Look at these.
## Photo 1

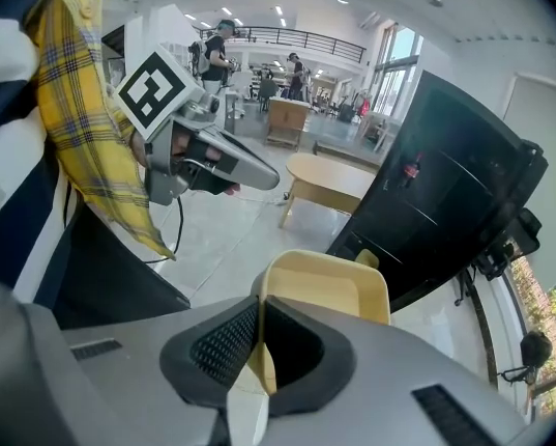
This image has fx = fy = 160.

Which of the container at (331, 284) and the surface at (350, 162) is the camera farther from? Looks like the surface at (350, 162).
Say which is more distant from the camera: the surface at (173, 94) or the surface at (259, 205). That would be the surface at (259, 205).
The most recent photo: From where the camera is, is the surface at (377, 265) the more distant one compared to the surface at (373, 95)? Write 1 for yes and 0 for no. 0
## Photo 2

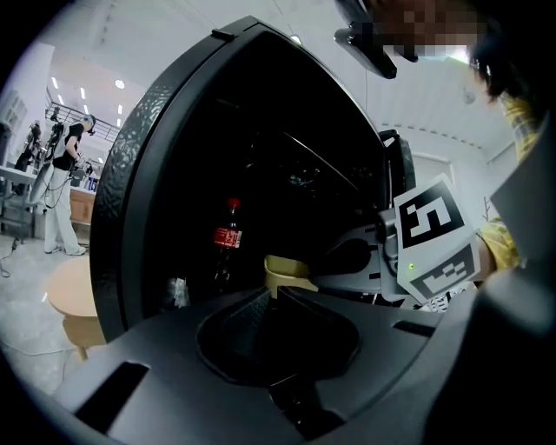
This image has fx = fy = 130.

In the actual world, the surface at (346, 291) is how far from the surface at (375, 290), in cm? Around 3 cm, point to point.
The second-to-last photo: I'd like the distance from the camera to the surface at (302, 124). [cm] 185 cm, roughly.
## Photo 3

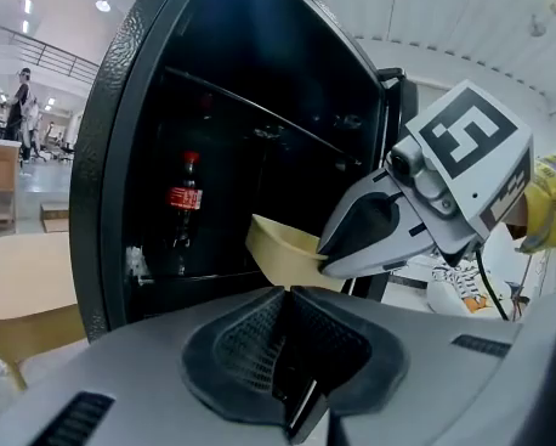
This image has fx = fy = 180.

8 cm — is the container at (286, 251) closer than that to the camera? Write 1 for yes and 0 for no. 0
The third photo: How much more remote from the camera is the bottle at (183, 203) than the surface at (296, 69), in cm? Looks like 7 cm.
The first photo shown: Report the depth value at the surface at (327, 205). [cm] The depth is 93 cm.
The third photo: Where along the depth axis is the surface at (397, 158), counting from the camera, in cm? 13 cm.
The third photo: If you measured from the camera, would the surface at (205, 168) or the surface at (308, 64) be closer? Closer: the surface at (308, 64)
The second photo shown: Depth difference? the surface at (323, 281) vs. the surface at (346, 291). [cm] That's about 2 cm.
